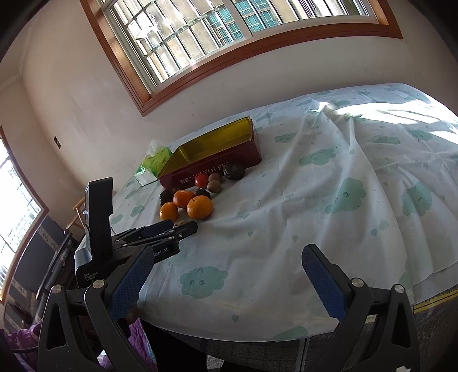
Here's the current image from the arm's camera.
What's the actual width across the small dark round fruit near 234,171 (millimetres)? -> 38
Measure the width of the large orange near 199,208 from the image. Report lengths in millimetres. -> 41
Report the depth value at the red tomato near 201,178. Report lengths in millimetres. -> 340
